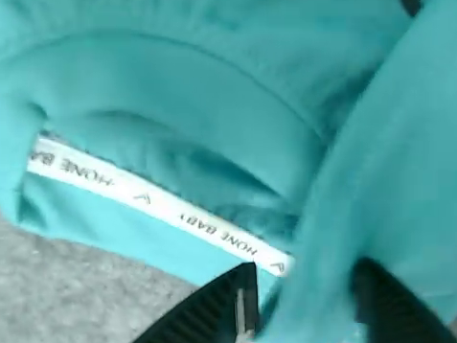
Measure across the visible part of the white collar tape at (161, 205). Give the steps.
Actual size ~ 7.8 cm
Edge pixels: (31, 151), (292, 261)
Size in pixels = sqrt((292 - 31)**2 + (261 - 151)**2) = 283 px
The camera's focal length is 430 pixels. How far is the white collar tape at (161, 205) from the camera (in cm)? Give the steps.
Depth = focal length * actual size / size in pixels = 430 * 7.8 / 283 = 11.9 cm
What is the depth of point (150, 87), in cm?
10.9
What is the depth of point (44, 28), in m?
0.102
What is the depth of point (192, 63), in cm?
10.9
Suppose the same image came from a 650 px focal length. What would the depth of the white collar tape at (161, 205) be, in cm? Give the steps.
Depth = focal length * actual size / size in pixels = 650 * 7.8 / 283 = 17.9 cm
